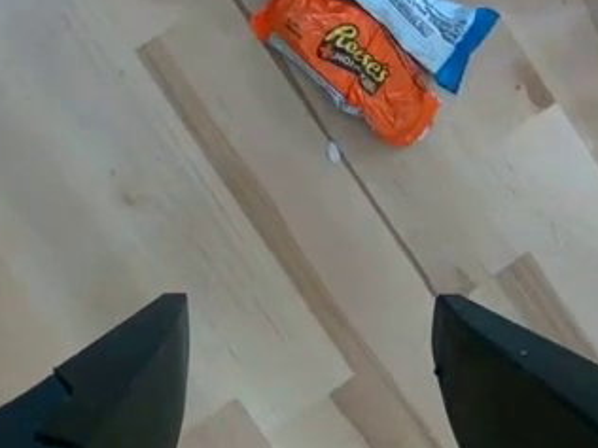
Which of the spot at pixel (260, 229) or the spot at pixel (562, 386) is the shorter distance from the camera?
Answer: Looks like the spot at pixel (562, 386).
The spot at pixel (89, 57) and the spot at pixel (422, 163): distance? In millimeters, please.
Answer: ~137 millimeters
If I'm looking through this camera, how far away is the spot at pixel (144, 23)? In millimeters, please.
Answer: Depth: 237 millimeters.
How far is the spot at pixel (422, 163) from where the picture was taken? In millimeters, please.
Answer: Estimated at 250 millimeters.
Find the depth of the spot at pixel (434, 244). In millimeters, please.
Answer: Its depth is about 250 millimeters.
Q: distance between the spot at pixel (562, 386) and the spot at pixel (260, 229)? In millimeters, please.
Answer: approx 177 millimeters
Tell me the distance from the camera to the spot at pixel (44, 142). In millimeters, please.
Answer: The depth is 233 millimeters.
